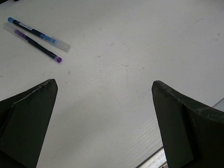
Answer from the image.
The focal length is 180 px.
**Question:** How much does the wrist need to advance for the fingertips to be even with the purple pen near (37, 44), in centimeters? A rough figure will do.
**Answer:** 16 cm.

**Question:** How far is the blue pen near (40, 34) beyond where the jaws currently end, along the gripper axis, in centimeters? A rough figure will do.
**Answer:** 18 cm.

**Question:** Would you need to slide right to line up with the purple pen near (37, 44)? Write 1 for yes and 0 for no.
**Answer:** 0

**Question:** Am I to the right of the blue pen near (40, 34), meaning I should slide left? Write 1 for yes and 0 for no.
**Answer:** 1

